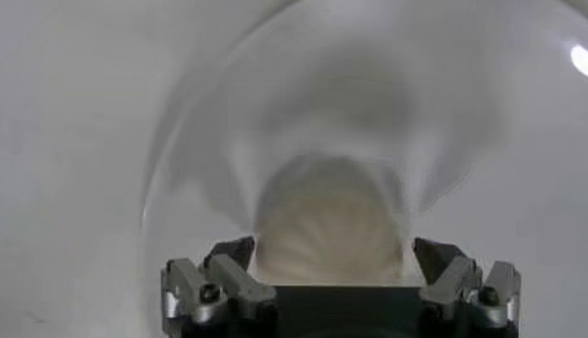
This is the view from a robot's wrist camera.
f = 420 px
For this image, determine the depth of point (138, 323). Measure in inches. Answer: Approximately 9.8in.
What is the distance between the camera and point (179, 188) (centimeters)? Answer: Approximately 21.8cm.
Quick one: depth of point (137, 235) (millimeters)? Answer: Approximately 243mm.
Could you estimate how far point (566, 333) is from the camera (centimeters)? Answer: Approximately 26.6cm.
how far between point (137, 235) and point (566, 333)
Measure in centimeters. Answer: Approximately 27.3cm.
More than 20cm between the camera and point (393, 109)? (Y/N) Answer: Y.
